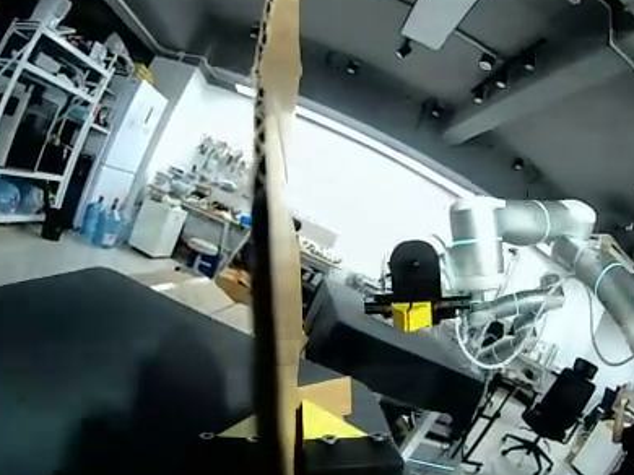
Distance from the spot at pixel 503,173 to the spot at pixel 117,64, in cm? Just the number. 528.3
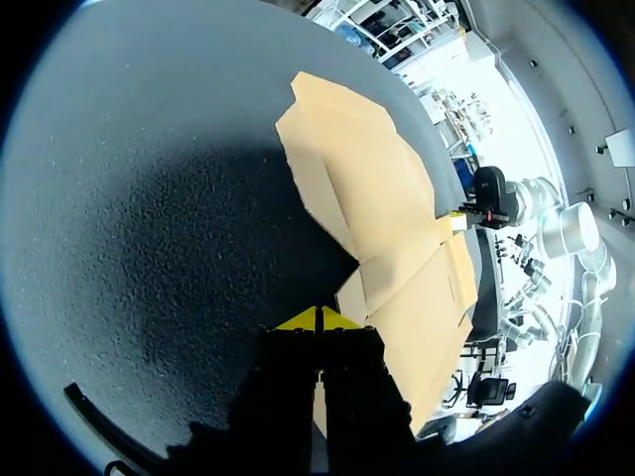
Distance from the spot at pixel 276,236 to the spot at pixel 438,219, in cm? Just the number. 25.8
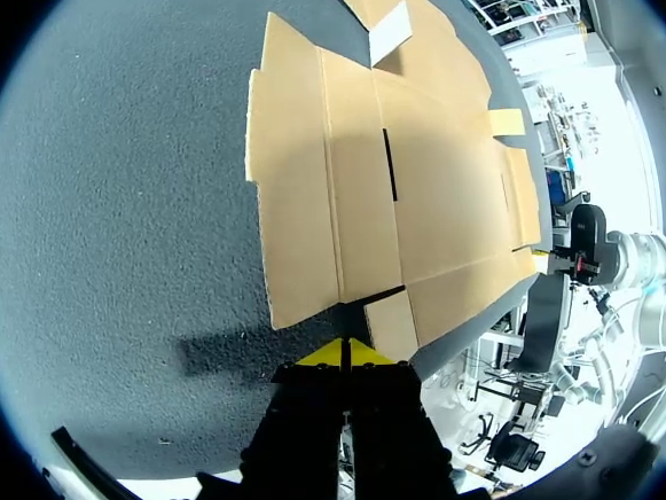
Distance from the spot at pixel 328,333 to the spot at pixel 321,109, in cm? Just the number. 10.5
